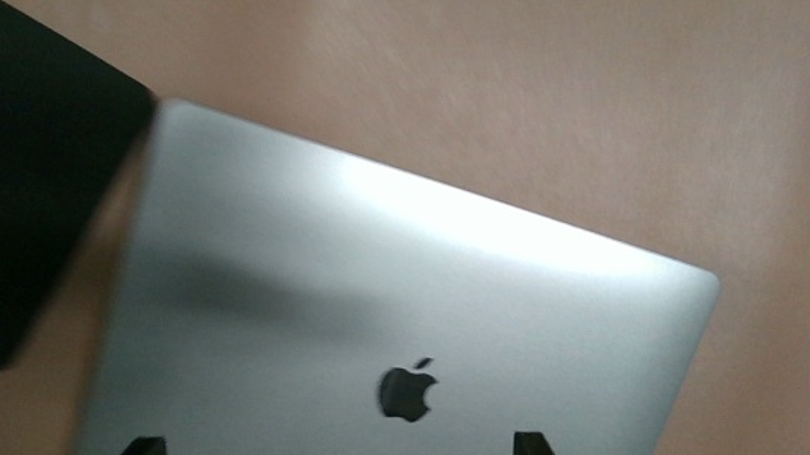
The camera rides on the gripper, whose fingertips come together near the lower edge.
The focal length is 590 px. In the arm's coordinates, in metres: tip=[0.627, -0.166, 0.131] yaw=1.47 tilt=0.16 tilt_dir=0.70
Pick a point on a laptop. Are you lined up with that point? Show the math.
Laptop: at (340, 329)
Where the gripper would land: (330, 295)
Gap right in the image ~ 0.005 m
Gap up in the image ~ -0.019 m
Image right, in the arm's axes = (cos(yaw), sin(yaw)) = (cos(1.47), sin(1.47)) = (0.101, 0.995)
Image up, in the arm's axes = (-sin(yaw), cos(yaw)) = (-0.995, 0.101)
Move = gap right * image right + gap up * image up = 0.005 * (0.101, 0.995) + (-0.019) * (-0.995, 0.101) = (0.019, 0.003) m
New position = tip + move = (0.627, -0.166) + (0.019, 0.003) = (0.646, -0.163) m
Length of the move = sqrt(0.019**2 + 0.003**2) = 0.019 m
Lined up (within 0.02 m)? 0.019 < 0.02, so yes
